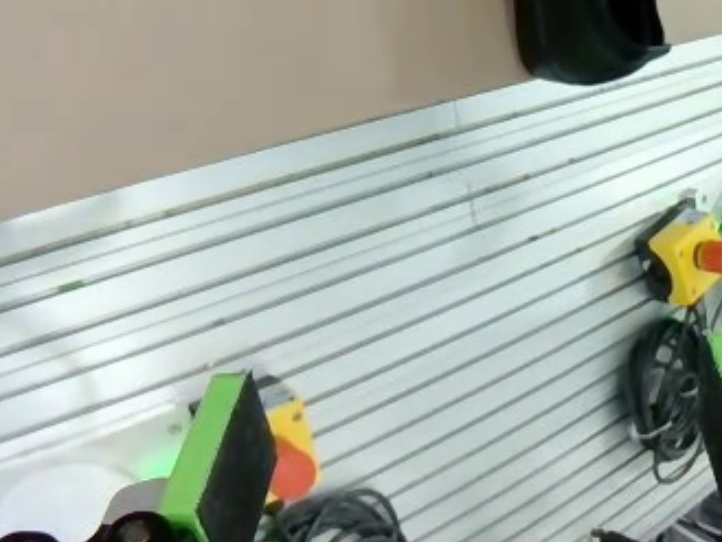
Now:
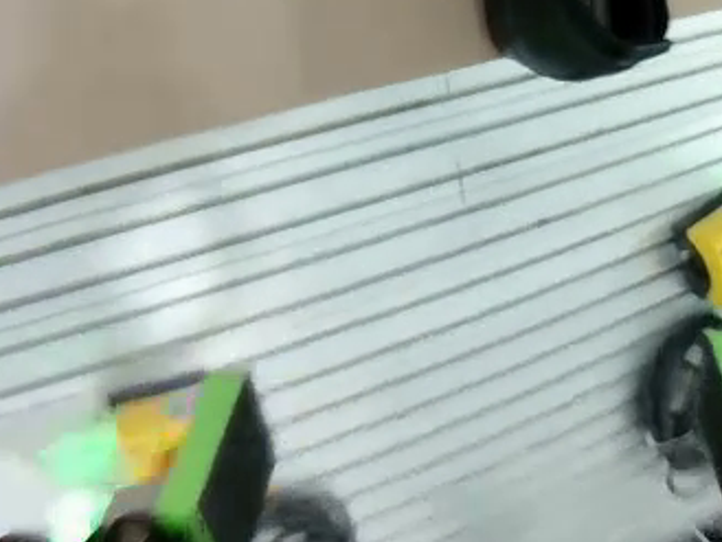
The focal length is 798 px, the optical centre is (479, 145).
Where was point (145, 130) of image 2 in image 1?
[278, 129]
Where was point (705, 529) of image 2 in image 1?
[683, 516]
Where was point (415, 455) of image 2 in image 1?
[444, 454]
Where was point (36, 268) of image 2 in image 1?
[121, 286]
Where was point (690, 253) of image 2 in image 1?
[651, 262]
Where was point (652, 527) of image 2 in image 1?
[642, 517]
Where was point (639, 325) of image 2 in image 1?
[615, 329]
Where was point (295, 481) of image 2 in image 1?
[346, 482]
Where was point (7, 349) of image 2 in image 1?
[91, 366]
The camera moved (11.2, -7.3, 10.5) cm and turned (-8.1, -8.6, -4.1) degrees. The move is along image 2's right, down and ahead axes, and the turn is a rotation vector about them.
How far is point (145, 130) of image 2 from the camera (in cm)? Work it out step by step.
Match in image 1: (278, 129)
Lens distortion: too large to triangulate
Depth by eye ≈ 35.1 cm
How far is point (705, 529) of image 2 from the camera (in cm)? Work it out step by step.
Match in image 1: (683, 516)
Lens distortion: too large to triangulate
Depth by eye ≈ 82.9 cm
